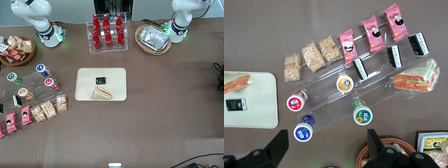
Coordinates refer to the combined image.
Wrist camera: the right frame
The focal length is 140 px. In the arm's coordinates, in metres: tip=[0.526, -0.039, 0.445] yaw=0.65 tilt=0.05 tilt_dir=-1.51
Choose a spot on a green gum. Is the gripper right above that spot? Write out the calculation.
Green gum: pixel (362, 114)
Where the gripper would land: (337, 85)
Error right in the image ≈ 0.074 m
Error up in the image ≈ -0.076 m
Image right, in the arm's axes = (cos(yaw), sin(yaw)) = (cos(0.65), sin(0.65)) = (0.796, 0.605)
Image up, in the arm's axes = (-sin(yaw), cos(yaw)) = (-0.605, 0.796)
Move = error right × image right + error up × image up = 0.074 × (0.796, 0.605) + (-0.076) × (-0.605, 0.796) = (0.105, -0.016) m
New position = tip + move = (0.526, -0.039) + (0.105, -0.016) = (0.631, -0.055) m
Distance to move = √(0.105² + (-0.016)²) = 0.106 m
Lined up (within 0.02 m)? 0.106 ≥ 0.02, so no
